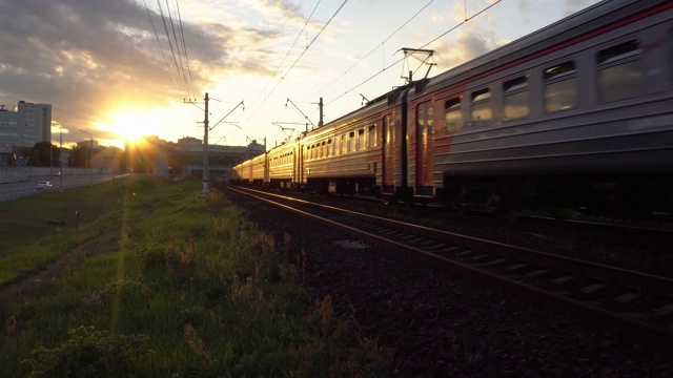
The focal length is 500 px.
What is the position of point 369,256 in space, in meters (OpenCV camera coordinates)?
(0.55, 1.12, 8.21)

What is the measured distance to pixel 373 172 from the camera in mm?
15961

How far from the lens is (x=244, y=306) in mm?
5648

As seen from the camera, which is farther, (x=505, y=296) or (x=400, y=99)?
(x=400, y=99)

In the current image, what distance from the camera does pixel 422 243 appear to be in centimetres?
903

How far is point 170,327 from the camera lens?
17.4 feet

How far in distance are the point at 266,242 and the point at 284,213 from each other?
25.4 ft

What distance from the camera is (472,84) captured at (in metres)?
9.93

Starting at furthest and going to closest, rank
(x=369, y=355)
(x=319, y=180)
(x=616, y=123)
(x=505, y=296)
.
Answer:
(x=319, y=180) → (x=616, y=123) → (x=505, y=296) → (x=369, y=355)

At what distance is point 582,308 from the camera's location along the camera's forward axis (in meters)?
4.31

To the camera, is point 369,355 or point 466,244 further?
point 466,244

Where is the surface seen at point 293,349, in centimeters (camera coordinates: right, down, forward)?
(-35, 131, 408)

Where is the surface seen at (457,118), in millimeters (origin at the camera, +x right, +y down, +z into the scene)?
(2561, -1497, 10500)

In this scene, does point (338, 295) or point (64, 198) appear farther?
point (64, 198)

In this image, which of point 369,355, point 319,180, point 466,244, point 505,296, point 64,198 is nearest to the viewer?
point 369,355

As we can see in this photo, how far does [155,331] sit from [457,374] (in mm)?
3213

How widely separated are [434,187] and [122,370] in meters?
8.58

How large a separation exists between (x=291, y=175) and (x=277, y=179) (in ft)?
24.7

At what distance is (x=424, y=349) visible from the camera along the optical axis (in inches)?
161

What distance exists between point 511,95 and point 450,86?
87.0 inches

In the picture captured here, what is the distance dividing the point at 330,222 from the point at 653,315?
8.84m

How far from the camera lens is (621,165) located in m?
6.62

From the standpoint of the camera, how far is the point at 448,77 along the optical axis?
35.9 feet
